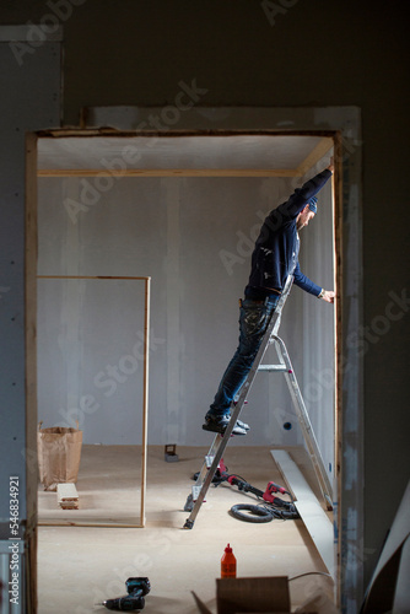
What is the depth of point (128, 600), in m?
2.90
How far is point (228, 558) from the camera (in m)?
2.96
